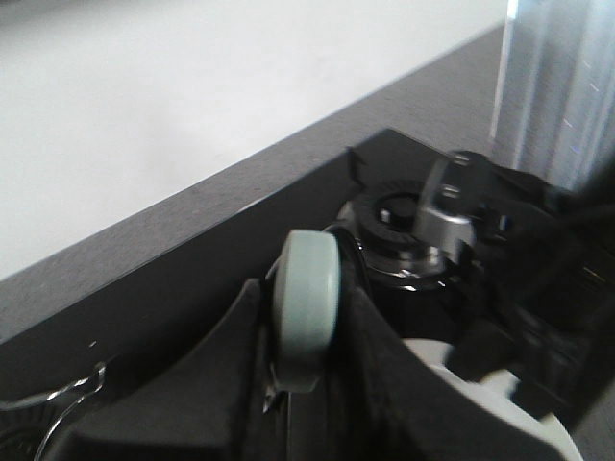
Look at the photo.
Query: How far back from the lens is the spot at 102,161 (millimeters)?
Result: About 565 mm.
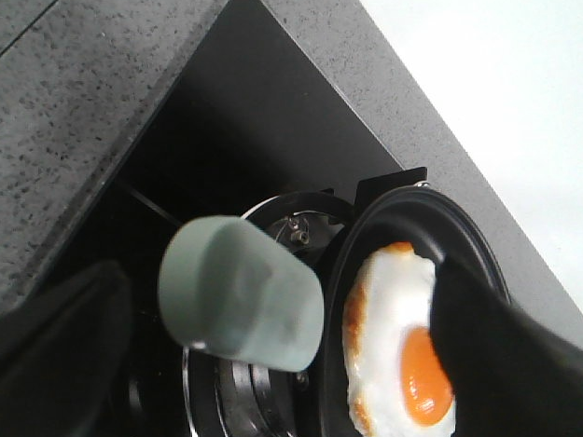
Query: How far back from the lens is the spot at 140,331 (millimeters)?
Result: About 204 mm.
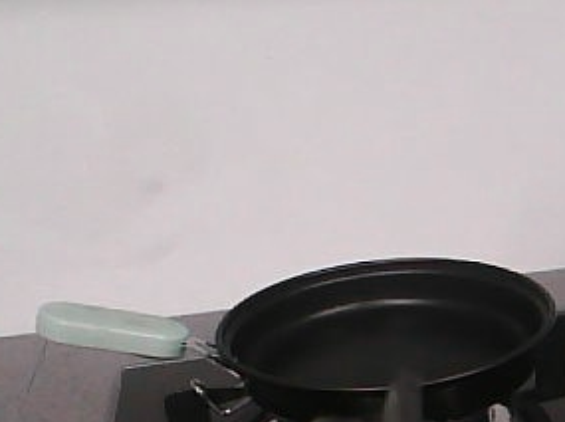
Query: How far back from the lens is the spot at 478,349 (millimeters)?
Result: About 484 mm.
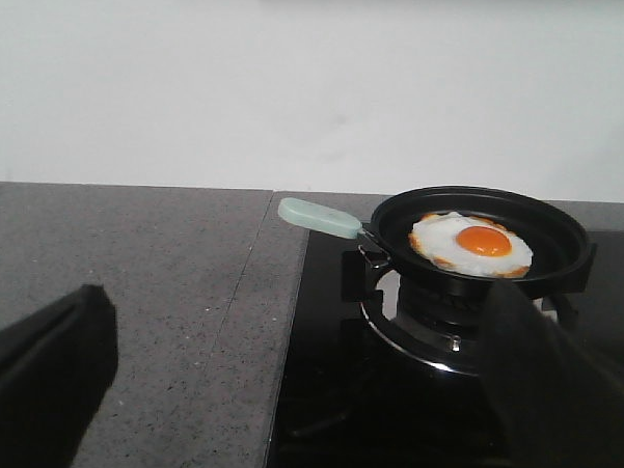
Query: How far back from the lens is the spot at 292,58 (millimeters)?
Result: About 627 mm.
